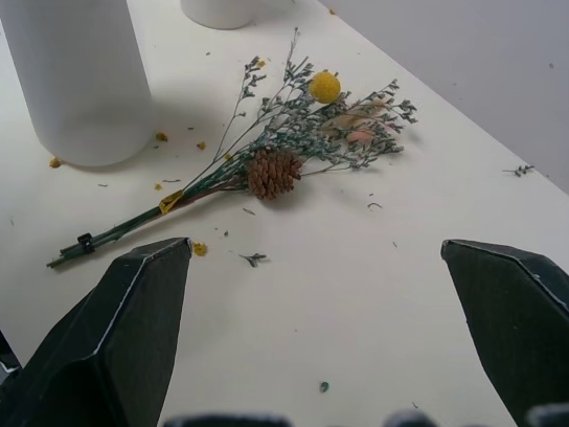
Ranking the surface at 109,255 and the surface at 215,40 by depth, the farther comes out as the surface at 215,40.
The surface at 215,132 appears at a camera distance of thirty-three centimetres.
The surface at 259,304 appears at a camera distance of twenty-six centimetres.
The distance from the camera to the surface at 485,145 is thirty-nine centimetres.
